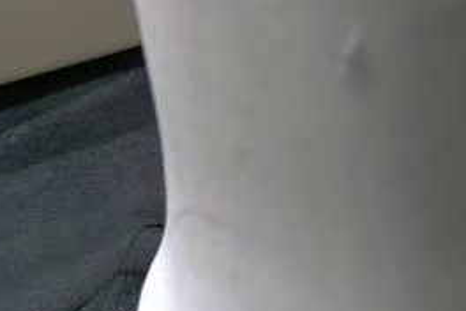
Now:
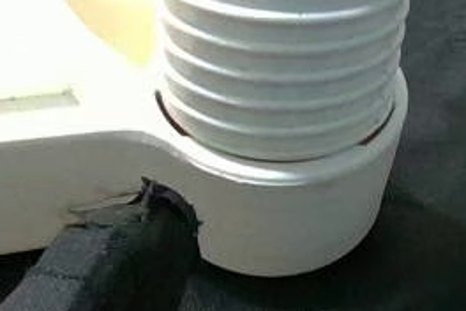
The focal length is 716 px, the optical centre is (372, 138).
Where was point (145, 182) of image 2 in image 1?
on the gripper
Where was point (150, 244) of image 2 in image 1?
on the gripper
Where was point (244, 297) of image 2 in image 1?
hidden
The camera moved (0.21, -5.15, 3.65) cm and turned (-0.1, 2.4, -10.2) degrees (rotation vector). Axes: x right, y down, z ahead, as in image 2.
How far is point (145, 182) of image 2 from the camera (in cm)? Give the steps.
Match in image 1: it moves with the camera, so can't triangulate
Depth ≈ 10.3 cm
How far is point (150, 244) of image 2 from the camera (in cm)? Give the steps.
Match in image 1: it moves with the camera, so can't triangulate
Depth ≈ 8.5 cm
